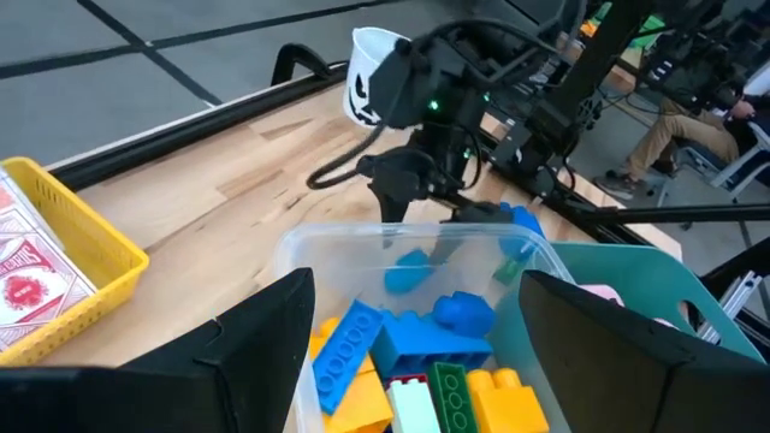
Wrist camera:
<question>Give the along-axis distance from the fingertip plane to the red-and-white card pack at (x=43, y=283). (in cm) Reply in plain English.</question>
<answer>14.7cm ahead.</answer>
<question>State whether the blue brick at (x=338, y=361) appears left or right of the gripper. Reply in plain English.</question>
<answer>left</answer>
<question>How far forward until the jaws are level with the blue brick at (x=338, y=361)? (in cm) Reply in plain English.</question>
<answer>14.8cm more.</answer>
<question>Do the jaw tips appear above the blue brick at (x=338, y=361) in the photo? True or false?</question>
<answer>True.</answer>
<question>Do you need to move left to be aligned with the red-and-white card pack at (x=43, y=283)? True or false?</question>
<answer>true</answer>
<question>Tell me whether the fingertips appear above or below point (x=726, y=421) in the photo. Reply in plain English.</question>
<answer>The fingertips appear above point (x=726, y=421) in the photo.</answer>
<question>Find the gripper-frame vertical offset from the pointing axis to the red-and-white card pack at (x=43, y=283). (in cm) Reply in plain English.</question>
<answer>It's 8.1cm down.</answer>
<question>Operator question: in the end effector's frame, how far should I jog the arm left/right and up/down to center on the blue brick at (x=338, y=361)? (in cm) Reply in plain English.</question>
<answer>It's 4.8cm left and 14.9cm down in the gripper's frame.</answer>
